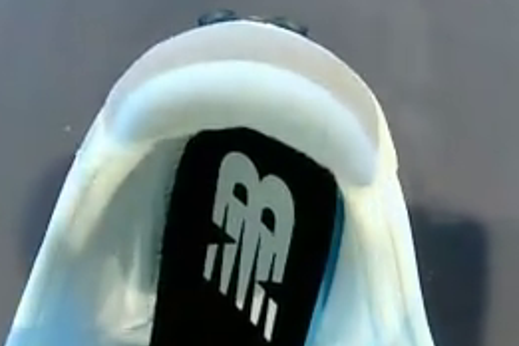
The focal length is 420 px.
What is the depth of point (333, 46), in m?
0.18
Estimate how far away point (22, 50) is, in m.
0.18
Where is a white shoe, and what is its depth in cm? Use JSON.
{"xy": [225, 273], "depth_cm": 14.1}
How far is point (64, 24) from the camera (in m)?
0.18
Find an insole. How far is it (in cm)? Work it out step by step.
Position in the image: (251, 213)
Endpoints: (155, 309), (305, 340)
Apparent size = √((305 − 155)² + (340 − 309)²) = 153 px
Real size ≈ 5.3 cm
Depth = focal length × real size ÷ apparent size = 420 × 5.3 ÷ 153 = 14.5 cm
